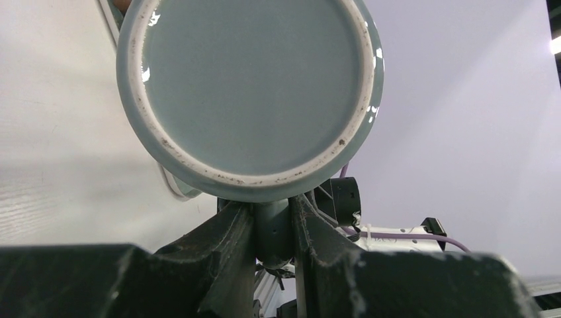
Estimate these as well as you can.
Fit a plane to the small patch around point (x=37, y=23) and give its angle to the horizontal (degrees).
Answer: 0 degrees
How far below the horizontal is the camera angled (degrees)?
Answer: 11 degrees
